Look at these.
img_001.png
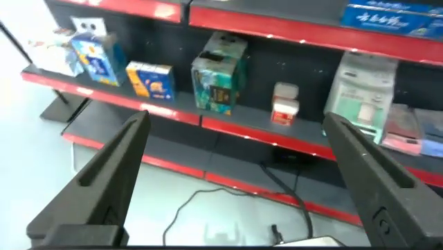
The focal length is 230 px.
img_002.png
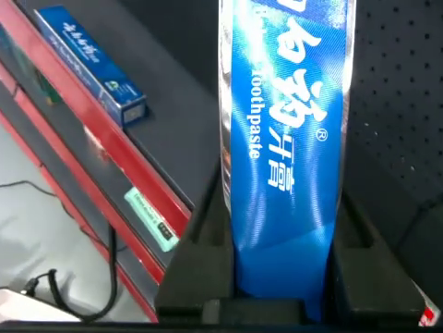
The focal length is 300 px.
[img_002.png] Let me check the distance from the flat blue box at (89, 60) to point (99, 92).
40 mm
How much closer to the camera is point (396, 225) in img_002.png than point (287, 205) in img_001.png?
680 mm
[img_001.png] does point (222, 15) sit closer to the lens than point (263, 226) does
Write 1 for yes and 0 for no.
1
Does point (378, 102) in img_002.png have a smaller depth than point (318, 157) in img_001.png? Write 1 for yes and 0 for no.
1
